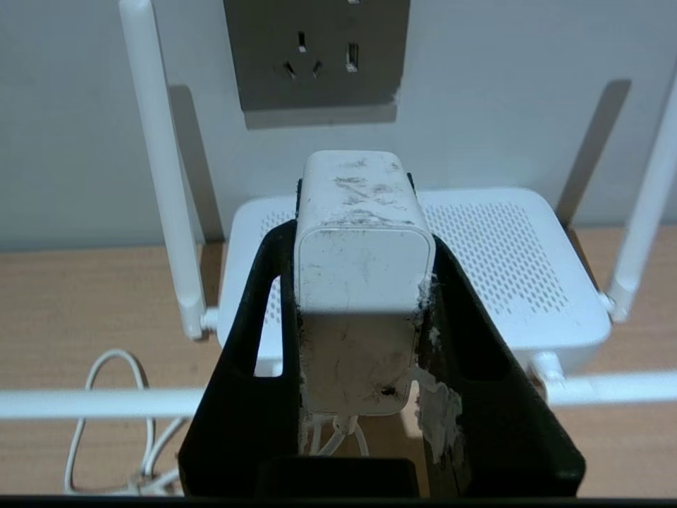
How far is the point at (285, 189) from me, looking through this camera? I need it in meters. approx. 0.297 m
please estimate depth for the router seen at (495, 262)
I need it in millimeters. approx. 253 mm
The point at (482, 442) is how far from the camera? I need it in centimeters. approx. 6.9 cm
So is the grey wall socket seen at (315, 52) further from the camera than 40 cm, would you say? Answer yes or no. no
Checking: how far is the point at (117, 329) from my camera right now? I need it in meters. approx. 0.265 m
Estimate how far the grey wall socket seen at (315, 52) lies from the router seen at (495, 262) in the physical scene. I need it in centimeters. approx. 14.4 cm
